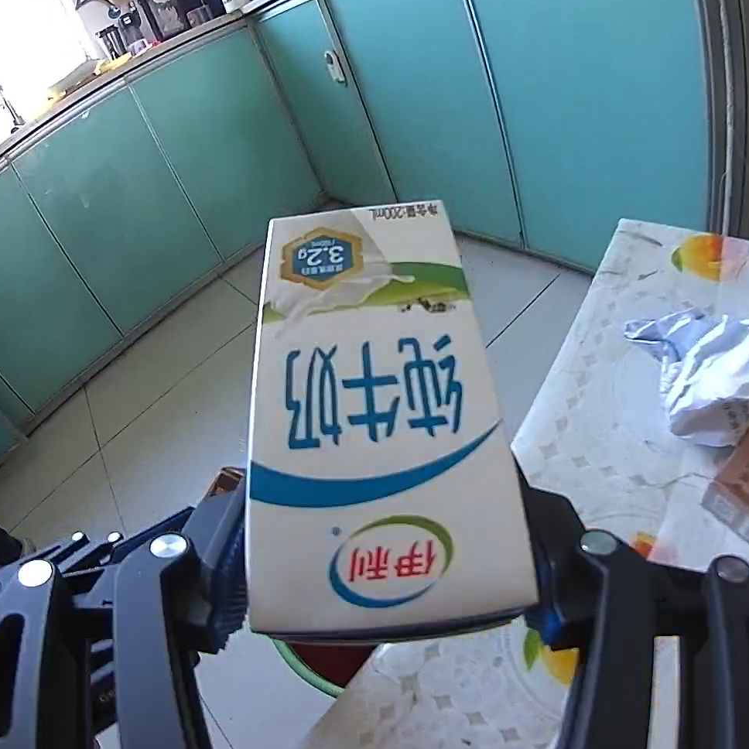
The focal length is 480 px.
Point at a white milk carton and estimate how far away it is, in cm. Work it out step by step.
Pixel: (379, 434)
Edge pixels: (248, 440), (499, 409)
Size in pixels = √((499 - 248)² + (440 - 409)²) = 253 px
True size ≈ 5.0 cm
Distance from the camera = focal length · true size / size in pixels = 480 · 5.0 / 253 = 9.5 cm
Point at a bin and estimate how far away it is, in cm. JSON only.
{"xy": [326, 662], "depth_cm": 38.0}
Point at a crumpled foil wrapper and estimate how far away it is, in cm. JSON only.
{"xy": [720, 380], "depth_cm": 14.7}
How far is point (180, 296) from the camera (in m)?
1.415
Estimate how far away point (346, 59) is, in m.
1.017
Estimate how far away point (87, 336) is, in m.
1.253
